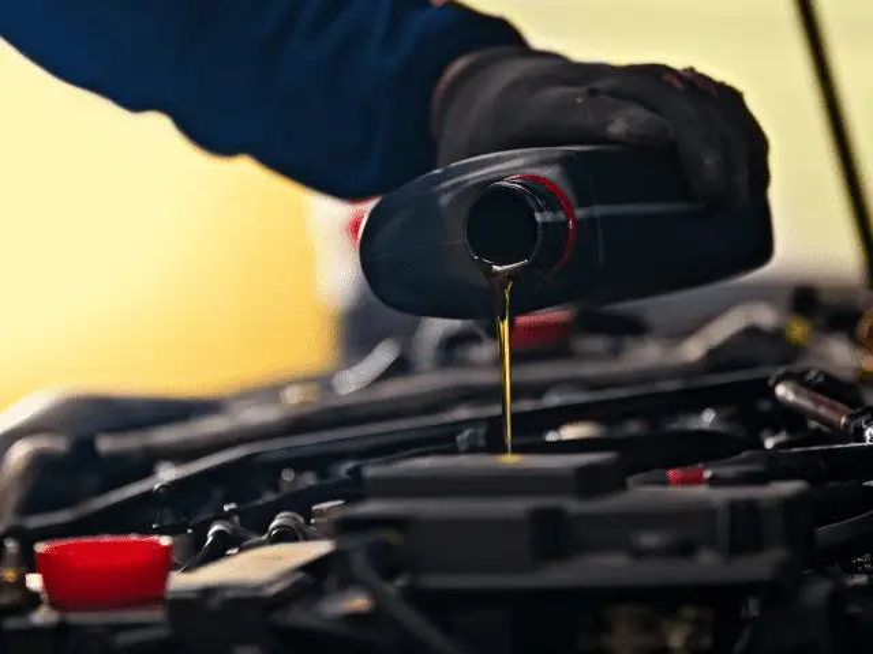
Seen from the camera, the red cap at pixel <104, 571> lies at a depth of 83.0 cm.
For the black oil bottle versus pixel <206, 66>, the deeper object is pixel <206, 66>.
The camera's distance to the oil container spout comes out to 93.4 cm.
